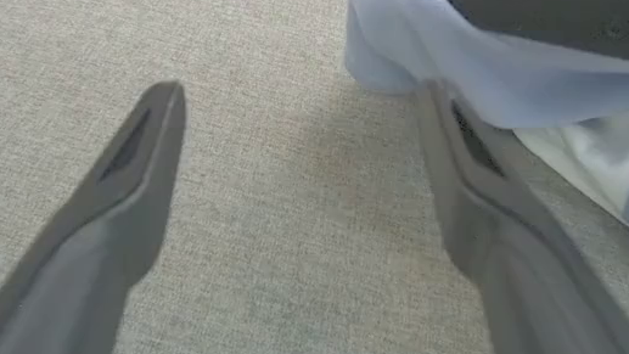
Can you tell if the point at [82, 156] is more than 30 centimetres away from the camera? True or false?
False.
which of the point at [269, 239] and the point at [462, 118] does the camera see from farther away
point at [269, 239]
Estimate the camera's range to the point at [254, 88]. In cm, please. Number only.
26.7
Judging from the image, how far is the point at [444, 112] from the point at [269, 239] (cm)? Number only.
13.8
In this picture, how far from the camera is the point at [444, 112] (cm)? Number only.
9.6
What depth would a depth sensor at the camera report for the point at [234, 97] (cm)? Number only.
26.1
